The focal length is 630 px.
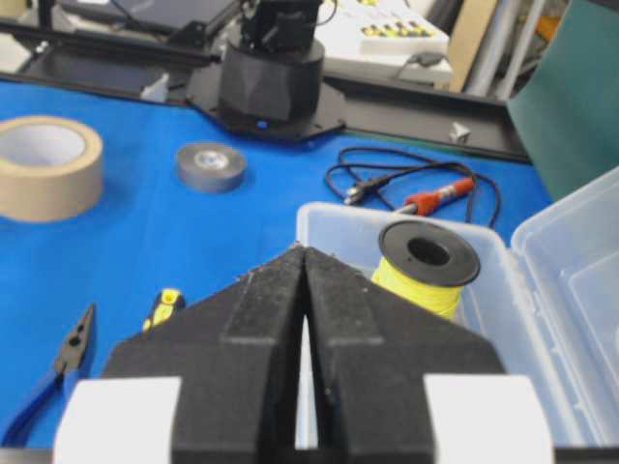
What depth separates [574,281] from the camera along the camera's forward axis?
1.775 feet

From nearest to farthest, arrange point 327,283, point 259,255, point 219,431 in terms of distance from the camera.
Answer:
point 219,431, point 327,283, point 259,255

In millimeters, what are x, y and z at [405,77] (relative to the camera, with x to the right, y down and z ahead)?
(186, -303, 1165)

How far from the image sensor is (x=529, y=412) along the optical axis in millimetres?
80

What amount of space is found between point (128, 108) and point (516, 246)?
47.3 centimetres

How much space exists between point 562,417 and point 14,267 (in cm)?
42.3

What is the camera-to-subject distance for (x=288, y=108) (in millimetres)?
751

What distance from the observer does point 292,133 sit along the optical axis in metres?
0.736

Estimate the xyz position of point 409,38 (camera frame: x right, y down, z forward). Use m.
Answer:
(0.196, -0.382, 1.182)

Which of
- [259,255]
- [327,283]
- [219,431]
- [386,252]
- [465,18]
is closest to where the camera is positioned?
[219,431]

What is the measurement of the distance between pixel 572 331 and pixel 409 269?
155mm

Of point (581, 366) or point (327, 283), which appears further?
point (581, 366)

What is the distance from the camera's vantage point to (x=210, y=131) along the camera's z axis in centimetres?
73.6

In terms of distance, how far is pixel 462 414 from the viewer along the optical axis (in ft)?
0.262

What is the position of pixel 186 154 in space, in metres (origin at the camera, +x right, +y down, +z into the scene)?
(-0.124, -0.090, 0.653)

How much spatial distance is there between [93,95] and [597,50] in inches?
23.06

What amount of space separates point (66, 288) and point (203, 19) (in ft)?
2.162

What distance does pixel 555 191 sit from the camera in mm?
730

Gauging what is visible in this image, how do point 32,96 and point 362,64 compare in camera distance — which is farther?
point 362,64

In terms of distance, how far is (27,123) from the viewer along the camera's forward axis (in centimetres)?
58.5

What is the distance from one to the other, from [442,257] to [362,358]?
385 mm

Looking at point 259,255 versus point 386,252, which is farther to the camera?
point 259,255

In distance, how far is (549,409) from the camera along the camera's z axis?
41.2cm
